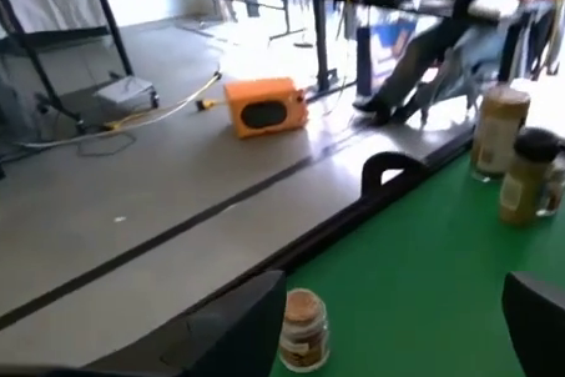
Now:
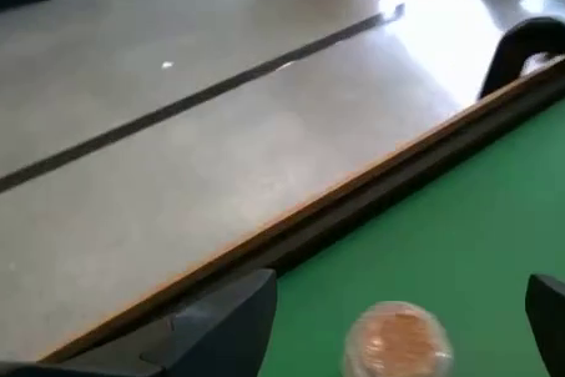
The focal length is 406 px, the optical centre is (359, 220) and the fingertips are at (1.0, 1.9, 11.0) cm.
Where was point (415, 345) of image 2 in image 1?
[305, 301]
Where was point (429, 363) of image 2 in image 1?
[313, 308]
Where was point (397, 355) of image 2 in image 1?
[297, 306]
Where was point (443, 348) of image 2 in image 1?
[320, 303]
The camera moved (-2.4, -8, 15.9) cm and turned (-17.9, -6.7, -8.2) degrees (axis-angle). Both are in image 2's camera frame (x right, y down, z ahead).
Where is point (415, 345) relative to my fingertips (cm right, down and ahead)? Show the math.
Same point in image 1: (305, 301)
Lens distortion: small
With the camera's turn undone = (305, 301) rotated by (17.9, 6.7, 8.2) degrees = (352, 168)
Shift in y = 168 − 345 = -177 px
Pixels from centre = 168 − 220 = -52 px
Depth = (focal length × move down − pixels from centre × move ahead) ÷ shift = (406 × (-8) − (-52) × 15.9) ÷ (-177) = (-3248 − (-826.8)) ÷ (-177) = -2421.2 ÷ (-177) = 13.7 cm
Right of the camera = (x − centre x) × depth ÷ focal length = (415 − 359) × 13.7 ÷ 406 = 1.9 cm
Down from the camera = (y − centre y) × depth ÷ focal length = (345 − 220) × 13.7 ÷ 406 = 4.2 cm
Offset = (right, down, depth) − fingertips = (1.9, 4.2, 13.7) − (1.0, 1.9, 11.0) = (0.9, 2.3, 2.7) cm
Between the fingers? no
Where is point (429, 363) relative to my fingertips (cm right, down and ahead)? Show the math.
Same point in image 1: (313, 308)
Lens distortion: small
With the camera's turn undone = (313, 308) rotated by (17.9, 6.7, 8.2) degrees = (358, 176)
Shift in y = 176 − 363 = -187 px
Pixels from centre = 176 − 220 = -44 px
Depth = (focal length × move down − pixels from centre × move ahead) ÷ shift = (406 × (-8) − (-44) × 15.9) ÷ (-187) = (-3248 − (-699.6)) ÷ (-187) = -2548.4 ÷ (-187) = 13.6 cm
Right of the camera = (x − centre x) × depth ÷ focal length = (429 − 359) × 13.6 ÷ 406 = 2.3 cm
Down from the camera = (y − centre y) × depth ÷ focal length = (363 − 220) × 13.6 ÷ 406 = 4.8 cm
Offset = (right, down, depth) − fingertips = (2.3, 4.8, 13.6) − (1.0, 1.9, 11.0) = (1.3, 2.9, 2.6) cm
Between the fingers? no
